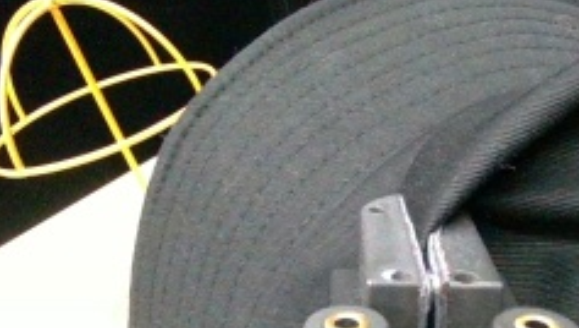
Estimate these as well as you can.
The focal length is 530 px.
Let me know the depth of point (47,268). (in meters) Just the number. 0.58
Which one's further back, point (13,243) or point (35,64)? point (35,64)
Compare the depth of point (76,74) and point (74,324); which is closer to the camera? point (74,324)
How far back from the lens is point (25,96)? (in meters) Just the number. 1.21
